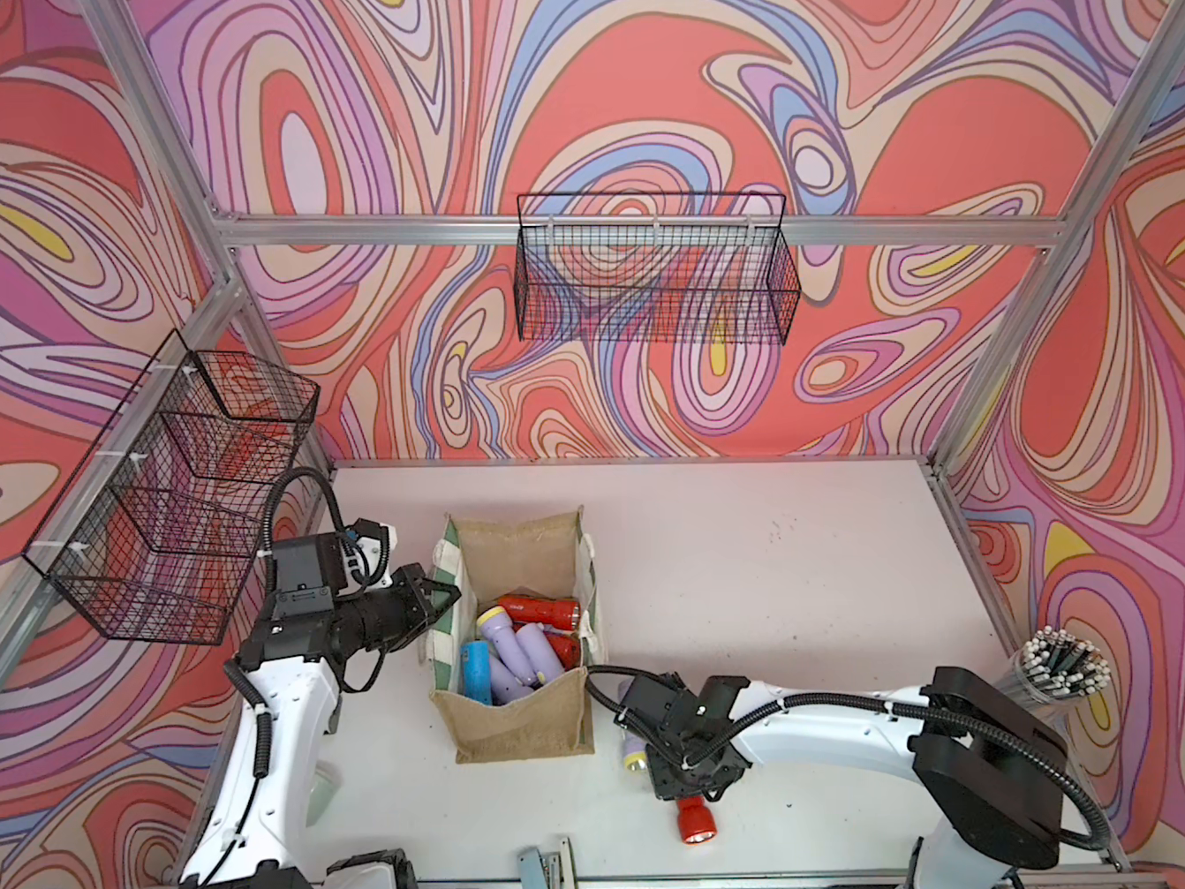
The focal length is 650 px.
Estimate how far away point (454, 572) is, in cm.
81.6
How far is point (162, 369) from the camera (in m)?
0.805
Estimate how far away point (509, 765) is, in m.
0.868
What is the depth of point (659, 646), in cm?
98.5
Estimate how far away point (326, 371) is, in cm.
110.0
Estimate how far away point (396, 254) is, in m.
0.955
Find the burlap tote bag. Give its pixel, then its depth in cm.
(514, 659), 89.7 cm
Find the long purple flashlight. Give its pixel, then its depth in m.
(529, 645), 0.886 m
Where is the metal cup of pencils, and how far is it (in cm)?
(1056, 661), 80.1 cm
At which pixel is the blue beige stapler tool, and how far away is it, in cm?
(551, 877), 76.2 cm
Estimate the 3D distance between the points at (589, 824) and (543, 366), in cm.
71.5
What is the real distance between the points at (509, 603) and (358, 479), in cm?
50.1
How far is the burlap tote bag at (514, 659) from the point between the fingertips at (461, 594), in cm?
15.2
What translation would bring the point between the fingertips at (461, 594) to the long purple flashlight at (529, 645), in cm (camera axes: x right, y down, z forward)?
7.3, 8.0, 9.1
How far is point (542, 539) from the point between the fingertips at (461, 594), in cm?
13.2
